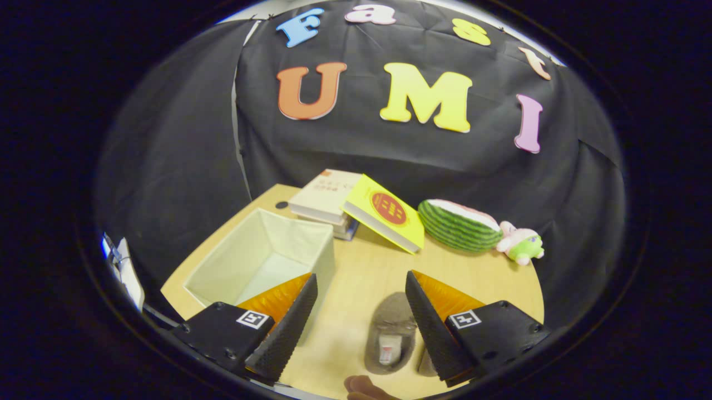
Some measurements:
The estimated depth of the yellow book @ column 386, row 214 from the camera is 47 cm.
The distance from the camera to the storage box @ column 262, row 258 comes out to 37 cm.
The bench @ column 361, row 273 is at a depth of 42 cm.
